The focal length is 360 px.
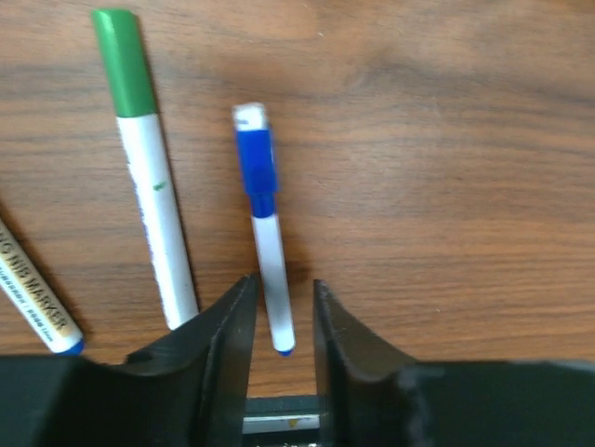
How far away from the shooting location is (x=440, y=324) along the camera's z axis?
0.18m

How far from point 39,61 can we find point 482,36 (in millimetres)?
150

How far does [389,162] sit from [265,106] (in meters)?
0.05

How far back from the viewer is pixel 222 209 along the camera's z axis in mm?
143

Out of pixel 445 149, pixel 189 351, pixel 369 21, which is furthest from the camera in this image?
pixel 445 149

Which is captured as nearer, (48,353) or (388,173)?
(388,173)

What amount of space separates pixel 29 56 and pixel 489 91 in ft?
0.53

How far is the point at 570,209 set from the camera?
0.16 m

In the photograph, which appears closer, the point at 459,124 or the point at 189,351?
the point at 189,351

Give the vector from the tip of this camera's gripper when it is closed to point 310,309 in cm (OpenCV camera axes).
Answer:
(1.1, 1.4, 2.0)

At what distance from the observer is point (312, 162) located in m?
0.14

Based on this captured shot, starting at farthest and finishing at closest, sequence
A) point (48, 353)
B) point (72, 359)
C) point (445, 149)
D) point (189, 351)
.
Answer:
1. point (48, 353)
2. point (445, 149)
3. point (189, 351)
4. point (72, 359)

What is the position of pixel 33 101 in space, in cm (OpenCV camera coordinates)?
(-9.0, -4.2, 12.0)

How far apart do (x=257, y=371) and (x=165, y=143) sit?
0.12 meters

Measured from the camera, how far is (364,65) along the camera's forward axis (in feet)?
0.42

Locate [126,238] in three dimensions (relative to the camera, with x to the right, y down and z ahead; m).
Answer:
(-0.070, 0.005, 0.144)

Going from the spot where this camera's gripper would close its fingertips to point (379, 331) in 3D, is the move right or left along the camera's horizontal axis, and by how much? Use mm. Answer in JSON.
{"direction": "right", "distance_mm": 46}

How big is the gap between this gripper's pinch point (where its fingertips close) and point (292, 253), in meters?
0.01

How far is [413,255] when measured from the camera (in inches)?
6.41

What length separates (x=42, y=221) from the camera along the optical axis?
137 millimetres

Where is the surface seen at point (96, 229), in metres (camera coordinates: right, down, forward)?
(-0.081, 0.001, 0.141)

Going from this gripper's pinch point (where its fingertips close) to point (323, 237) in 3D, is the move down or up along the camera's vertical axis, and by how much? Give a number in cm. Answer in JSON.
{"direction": "up", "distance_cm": 2.0}

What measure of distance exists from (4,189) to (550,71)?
208 mm

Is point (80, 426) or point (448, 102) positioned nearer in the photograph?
point (80, 426)

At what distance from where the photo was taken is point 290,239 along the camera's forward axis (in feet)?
0.50

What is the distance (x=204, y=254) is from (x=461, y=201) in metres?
0.11

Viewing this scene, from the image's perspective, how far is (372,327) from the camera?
17.7 cm
